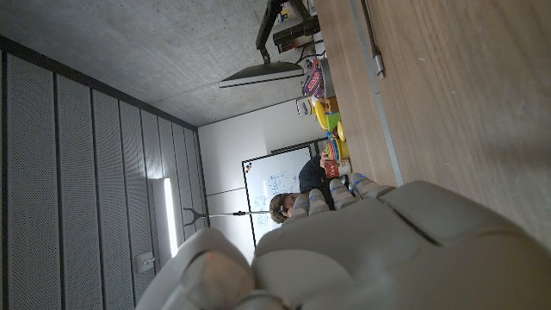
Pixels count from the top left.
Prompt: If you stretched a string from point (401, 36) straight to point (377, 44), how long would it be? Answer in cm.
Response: 5.7 cm

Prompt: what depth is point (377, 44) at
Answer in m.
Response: 0.231 m

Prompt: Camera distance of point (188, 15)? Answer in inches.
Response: 42.7 in

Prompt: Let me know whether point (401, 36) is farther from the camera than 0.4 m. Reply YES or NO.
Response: NO

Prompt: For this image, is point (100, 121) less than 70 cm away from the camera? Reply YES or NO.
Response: NO

